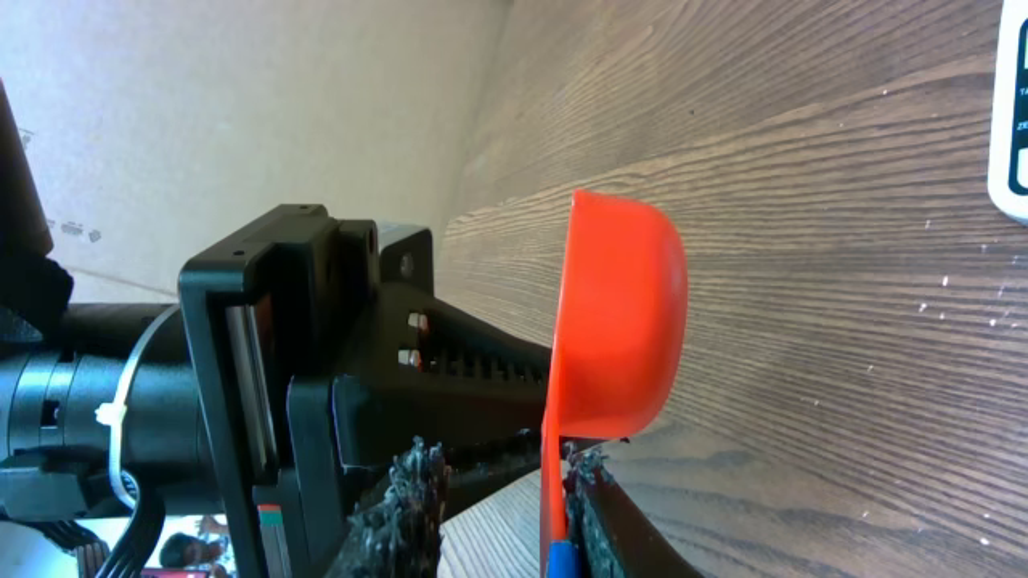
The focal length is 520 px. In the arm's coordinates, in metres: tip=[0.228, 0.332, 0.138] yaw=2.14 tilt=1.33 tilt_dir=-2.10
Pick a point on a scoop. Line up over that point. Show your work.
Scoop: pixel (619, 334)
Where the gripper would land: (958, 547)
Error right in the image ≈ 0.009 m (as if seen from straight overhead; perspective puts the point's pixel left of the landing spot)
Error up in the image ≈ 0.031 m
Image right, in the arm's axes = (cos(yaw), sin(yaw)) = (cos(2.14), sin(2.14)) = (-0.539, 0.842)
Image up, in the arm's axes = (-sin(yaw), cos(yaw)) = (-0.842, -0.539)
Move = error right · image right + error up · image up = 0.009 · (-0.539, 0.842) + 0.031 · (-0.842, -0.539) = (-0.031, -0.009) m
Target = tip + move = (0.228, 0.332) + (-0.031, -0.009) = (0.197, 0.323) m
Length of the move = √((-0.031)² + (-0.009)²) = 0.032 m
Lined up before the move (within 0.02 m)? 0.032 ≥ 0.02, so no
